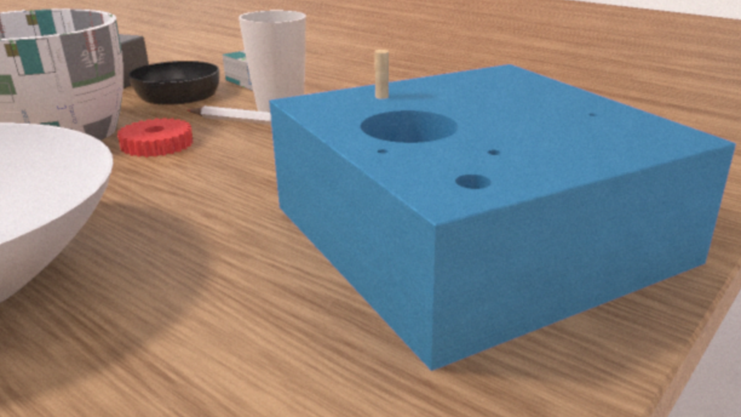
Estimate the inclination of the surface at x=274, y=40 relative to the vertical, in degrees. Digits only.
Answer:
4
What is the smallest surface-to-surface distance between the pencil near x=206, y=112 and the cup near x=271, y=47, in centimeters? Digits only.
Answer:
1.1
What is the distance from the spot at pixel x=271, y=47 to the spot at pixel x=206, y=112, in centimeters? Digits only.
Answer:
7.1
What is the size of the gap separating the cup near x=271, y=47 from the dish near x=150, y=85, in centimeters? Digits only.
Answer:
4.6
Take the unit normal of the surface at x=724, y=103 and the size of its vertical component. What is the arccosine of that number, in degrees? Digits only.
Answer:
0
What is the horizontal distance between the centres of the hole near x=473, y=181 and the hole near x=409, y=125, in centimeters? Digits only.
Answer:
6.7
